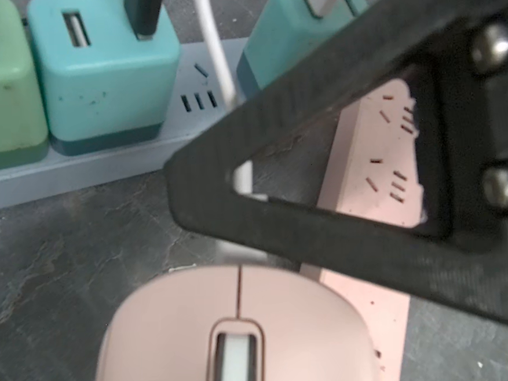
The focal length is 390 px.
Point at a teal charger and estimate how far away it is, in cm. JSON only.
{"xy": [108, 73], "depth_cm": 11.1}
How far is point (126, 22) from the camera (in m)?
0.12
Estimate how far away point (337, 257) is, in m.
0.08
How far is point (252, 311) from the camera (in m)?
0.08
